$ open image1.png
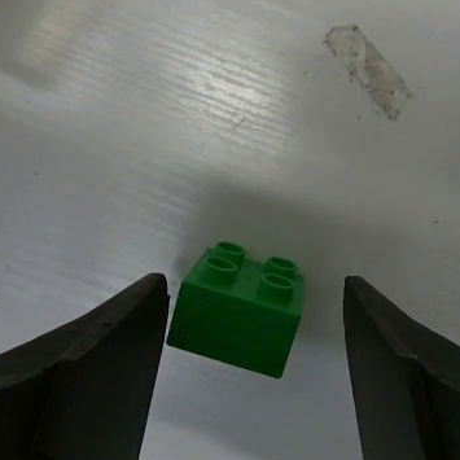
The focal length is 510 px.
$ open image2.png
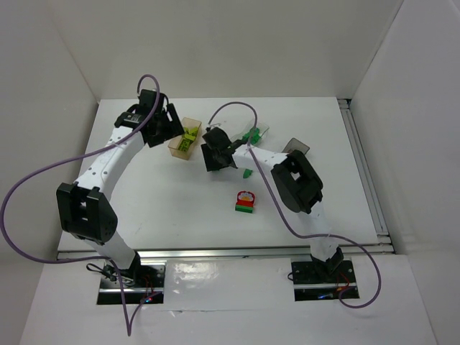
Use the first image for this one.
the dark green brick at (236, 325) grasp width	1.2 inches
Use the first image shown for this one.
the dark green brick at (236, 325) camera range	5.1 inches
